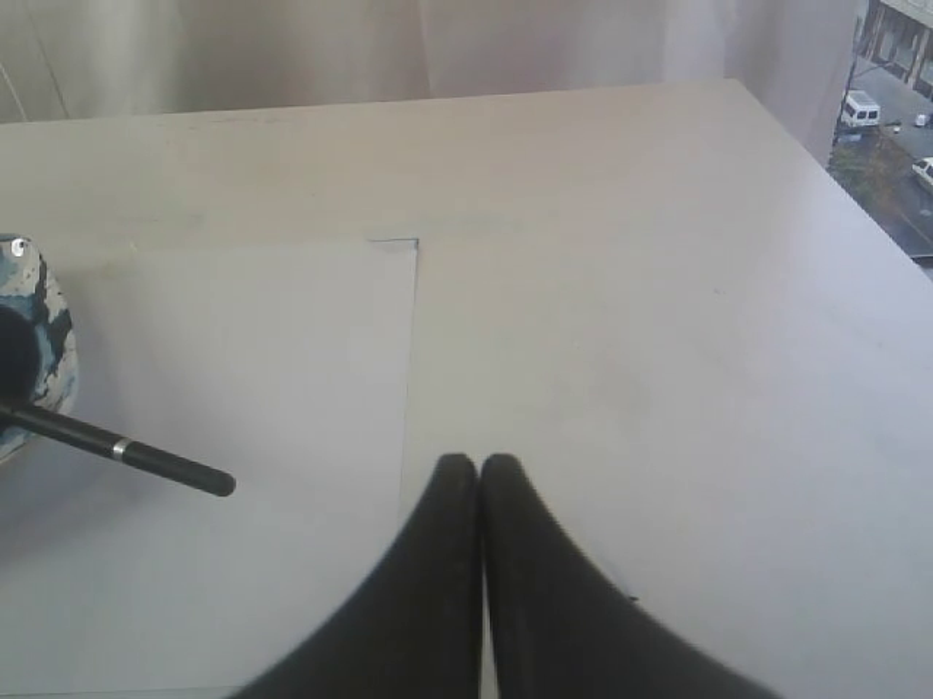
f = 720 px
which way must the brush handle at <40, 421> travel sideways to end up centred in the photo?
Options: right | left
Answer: right
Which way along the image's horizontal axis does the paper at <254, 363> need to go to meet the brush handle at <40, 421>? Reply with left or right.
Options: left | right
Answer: left
